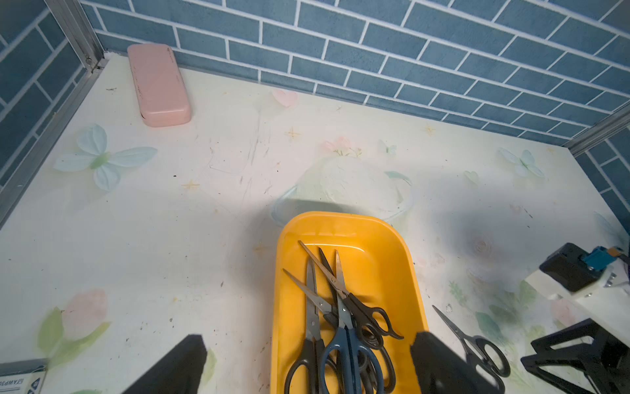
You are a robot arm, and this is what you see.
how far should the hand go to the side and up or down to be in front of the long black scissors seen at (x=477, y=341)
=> 0.238 m right, then 0.205 m down
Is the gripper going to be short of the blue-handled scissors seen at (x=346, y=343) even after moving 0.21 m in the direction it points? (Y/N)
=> N
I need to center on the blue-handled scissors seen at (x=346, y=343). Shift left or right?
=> right
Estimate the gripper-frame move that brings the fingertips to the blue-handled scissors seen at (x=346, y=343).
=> 0.041 m right, then 0.141 m down, then 0.089 m forward
